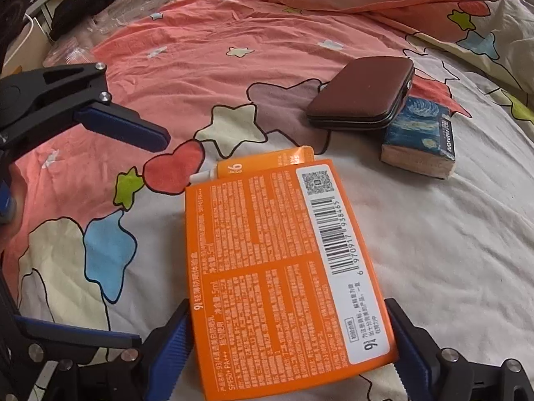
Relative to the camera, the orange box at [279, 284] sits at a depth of nine centimetres.
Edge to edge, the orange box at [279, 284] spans seven centimetres.
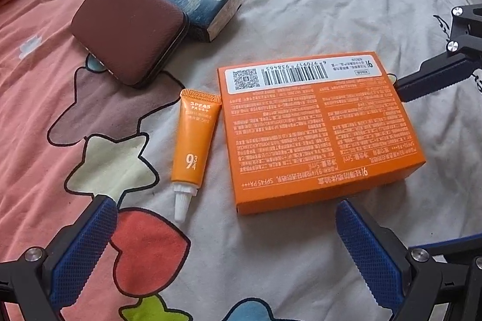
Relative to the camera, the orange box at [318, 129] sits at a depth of twelve centimetres.
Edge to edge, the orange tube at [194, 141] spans two centimetres.
